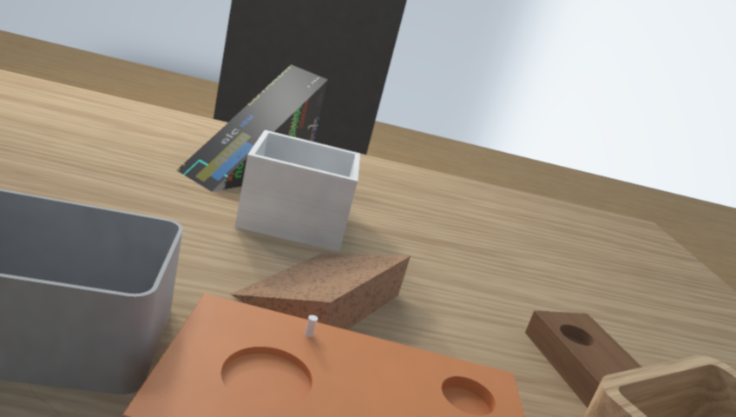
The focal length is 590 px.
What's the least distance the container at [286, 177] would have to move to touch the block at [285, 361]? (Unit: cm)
14

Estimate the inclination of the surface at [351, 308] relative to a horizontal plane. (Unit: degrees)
90

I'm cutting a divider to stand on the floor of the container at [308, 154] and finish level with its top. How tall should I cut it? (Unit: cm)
6

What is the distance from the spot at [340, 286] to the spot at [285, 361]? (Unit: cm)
8

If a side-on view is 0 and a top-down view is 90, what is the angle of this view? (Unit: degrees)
21

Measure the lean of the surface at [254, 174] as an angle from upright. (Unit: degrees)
0

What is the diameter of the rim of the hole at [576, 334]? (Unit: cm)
2

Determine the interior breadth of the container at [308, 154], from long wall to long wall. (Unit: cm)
6

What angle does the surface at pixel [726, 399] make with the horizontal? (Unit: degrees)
90

